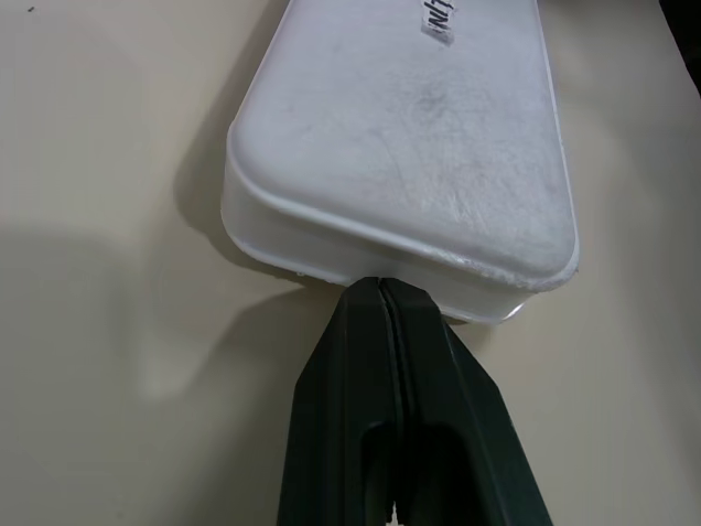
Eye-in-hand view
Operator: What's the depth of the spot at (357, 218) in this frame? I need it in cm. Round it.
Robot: 8 centimetres
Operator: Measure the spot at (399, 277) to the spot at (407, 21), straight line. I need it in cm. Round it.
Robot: 7 centimetres
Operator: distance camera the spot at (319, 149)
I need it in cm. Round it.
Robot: 9 centimetres
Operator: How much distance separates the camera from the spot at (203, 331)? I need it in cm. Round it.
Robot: 9 centimetres
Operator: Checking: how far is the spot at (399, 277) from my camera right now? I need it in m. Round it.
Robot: 0.09 metres
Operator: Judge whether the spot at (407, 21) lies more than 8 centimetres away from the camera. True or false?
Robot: True
